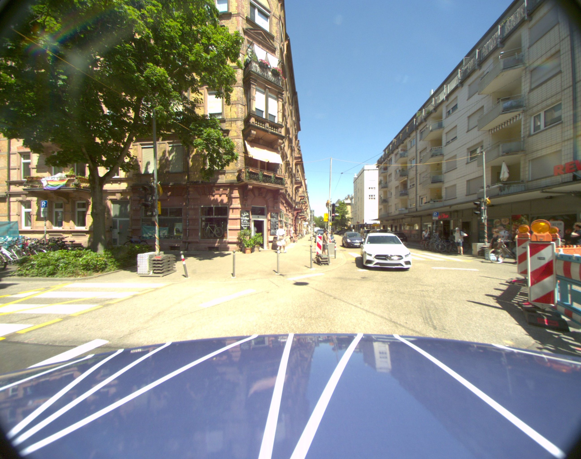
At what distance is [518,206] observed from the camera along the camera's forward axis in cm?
1347

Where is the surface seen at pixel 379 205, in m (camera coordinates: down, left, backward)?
(-4.94, -16.38, -38.03)

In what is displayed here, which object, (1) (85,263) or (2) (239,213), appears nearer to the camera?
(1) (85,263)

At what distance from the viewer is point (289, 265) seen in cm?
979

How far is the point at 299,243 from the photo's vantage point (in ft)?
82.4

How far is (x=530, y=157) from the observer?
12.4 m

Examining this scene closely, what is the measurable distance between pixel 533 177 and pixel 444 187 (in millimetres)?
8088

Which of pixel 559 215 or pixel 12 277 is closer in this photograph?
pixel 12 277

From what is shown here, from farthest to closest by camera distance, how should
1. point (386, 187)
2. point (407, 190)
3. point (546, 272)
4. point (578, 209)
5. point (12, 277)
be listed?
point (386, 187) > point (407, 190) > point (578, 209) > point (12, 277) > point (546, 272)

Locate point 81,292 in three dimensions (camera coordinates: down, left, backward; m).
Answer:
(1.80, 6.28, -6.11)

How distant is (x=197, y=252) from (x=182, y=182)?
4.63 meters

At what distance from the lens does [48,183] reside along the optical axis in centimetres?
1314

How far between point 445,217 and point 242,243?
67.1 ft

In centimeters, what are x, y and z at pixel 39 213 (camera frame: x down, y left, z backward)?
(-135, 1814, -1470)

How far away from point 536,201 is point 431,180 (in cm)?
964

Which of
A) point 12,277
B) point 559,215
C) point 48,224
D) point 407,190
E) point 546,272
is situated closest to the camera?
point 546,272

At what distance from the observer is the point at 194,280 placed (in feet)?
23.7

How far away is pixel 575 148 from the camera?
10.3m

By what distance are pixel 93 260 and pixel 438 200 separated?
1138 inches

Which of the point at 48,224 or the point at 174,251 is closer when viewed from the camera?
the point at 174,251

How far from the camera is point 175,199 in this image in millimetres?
14143

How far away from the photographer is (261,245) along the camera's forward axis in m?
14.5

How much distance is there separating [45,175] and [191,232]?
35.0ft
